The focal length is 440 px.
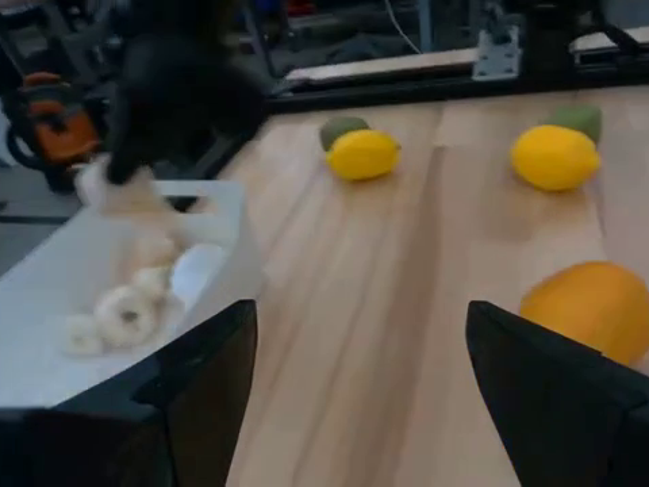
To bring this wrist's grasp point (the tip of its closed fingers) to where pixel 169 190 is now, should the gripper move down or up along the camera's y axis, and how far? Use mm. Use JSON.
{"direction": "up", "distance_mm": 63}

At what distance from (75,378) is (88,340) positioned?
0.03m

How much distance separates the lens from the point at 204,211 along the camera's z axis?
0.35m

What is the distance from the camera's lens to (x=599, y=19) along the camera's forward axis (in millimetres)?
469

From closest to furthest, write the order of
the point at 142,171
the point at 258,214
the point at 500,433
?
the point at 500,433
the point at 142,171
the point at 258,214

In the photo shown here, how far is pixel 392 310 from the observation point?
30.4 centimetres

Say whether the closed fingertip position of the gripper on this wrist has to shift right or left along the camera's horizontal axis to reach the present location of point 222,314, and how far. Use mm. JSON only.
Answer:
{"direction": "left", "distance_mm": 33}

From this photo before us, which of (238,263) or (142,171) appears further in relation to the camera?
(238,263)

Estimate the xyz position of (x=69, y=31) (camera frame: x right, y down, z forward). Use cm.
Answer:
(-169.0, -140.2, 290.4)

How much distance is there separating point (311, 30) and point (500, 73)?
3395mm

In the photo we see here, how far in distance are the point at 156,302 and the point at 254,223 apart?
0.13 metres

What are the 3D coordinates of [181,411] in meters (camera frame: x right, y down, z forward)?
(-0.021, 0.024, 0.063)

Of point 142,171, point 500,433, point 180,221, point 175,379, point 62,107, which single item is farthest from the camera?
point 62,107

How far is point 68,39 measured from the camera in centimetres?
289.6

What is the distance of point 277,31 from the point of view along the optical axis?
3.69m

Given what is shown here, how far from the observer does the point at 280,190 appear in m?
0.47

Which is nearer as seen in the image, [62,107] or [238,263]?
[238,263]

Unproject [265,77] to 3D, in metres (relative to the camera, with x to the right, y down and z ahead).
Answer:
(-0.434, -1.219, 3.234)

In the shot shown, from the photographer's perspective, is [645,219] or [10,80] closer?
[645,219]

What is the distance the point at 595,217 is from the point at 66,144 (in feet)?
8.97

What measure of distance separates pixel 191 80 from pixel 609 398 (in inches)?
7.38

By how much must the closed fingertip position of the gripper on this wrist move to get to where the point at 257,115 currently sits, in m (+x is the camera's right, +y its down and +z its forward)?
(-0.043, -0.081, 0.102)

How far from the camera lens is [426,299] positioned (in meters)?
0.30

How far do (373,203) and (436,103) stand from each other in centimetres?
21.5

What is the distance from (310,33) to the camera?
355.2 cm

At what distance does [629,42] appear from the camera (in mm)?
477

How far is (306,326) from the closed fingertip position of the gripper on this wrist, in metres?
0.21
